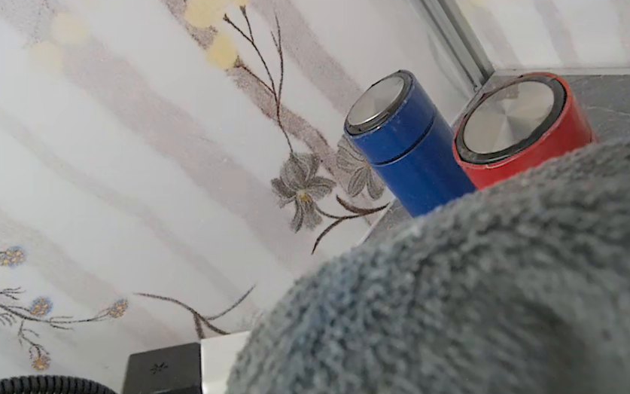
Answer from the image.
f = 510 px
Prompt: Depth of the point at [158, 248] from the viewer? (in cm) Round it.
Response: 62 cm

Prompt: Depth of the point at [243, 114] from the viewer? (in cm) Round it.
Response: 64 cm

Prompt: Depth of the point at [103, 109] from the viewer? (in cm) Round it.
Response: 57 cm

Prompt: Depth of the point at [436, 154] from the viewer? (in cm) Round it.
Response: 37 cm

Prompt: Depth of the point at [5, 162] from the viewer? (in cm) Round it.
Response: 54 cm

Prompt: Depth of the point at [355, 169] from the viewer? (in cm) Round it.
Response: 72 cm

